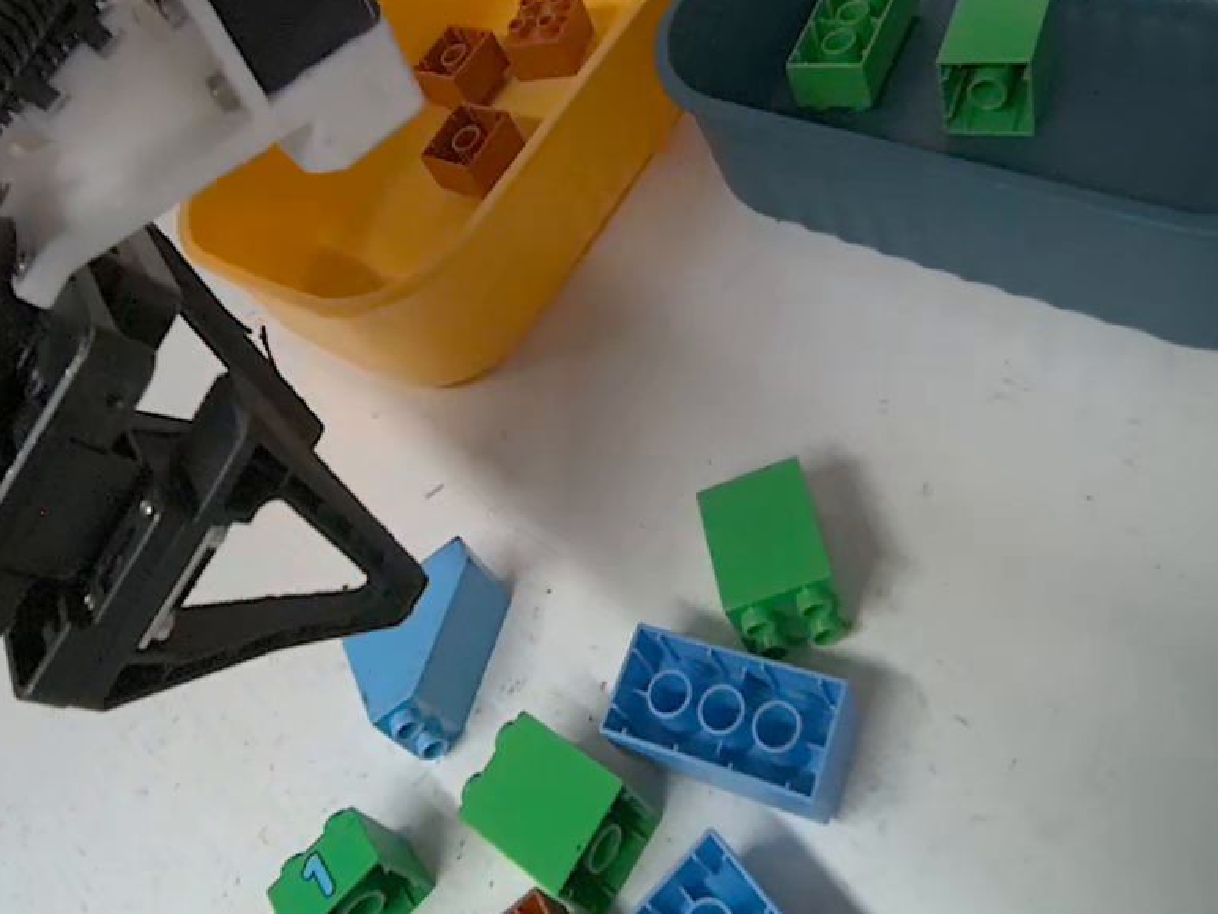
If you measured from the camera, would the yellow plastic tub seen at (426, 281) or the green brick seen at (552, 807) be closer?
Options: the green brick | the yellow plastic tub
the green brick

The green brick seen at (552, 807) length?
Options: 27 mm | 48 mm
48 mm

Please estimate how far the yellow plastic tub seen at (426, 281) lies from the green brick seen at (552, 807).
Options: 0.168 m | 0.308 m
0.168 m

